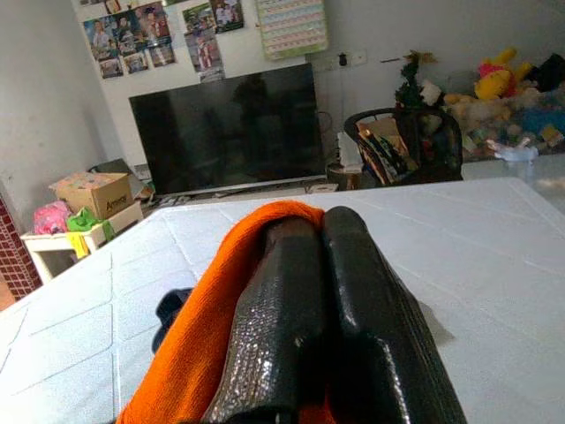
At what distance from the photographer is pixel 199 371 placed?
0.257 feet

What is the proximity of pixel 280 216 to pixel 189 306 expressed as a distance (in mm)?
30

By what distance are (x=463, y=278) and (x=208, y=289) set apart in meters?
0.39

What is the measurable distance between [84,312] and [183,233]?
0.25 metres

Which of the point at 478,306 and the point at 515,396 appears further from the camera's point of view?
the point at 478,306

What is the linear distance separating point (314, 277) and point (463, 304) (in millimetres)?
355

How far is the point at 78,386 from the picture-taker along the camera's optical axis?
338 mm

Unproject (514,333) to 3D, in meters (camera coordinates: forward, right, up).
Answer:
(0.317, 0.207, -0.112)

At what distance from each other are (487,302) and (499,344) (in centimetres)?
6.0

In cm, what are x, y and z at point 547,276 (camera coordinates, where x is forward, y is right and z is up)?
(38.6, 28.8, -7.4)

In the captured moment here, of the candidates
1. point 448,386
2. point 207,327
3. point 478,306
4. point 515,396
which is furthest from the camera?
point 478,306

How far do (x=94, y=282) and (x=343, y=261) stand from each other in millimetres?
576

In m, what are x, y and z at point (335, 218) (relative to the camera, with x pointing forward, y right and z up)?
(0.091, 0.014, -0.003)

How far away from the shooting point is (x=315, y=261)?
0.239 feet

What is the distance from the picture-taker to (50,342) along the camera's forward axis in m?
0.42

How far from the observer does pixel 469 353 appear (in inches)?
11.88

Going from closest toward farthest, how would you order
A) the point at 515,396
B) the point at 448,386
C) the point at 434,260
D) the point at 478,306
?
the point at 448,386, the point at 515,396, the point at 478,306, the point at 434,260

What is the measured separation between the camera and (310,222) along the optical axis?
9.1 cm

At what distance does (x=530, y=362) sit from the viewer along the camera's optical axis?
0.936ft

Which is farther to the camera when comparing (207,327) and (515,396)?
(515,396)

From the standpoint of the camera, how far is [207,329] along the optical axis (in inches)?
3.20

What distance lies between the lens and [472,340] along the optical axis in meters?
0.32

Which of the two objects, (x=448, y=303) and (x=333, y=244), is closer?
(x=333, y=244)
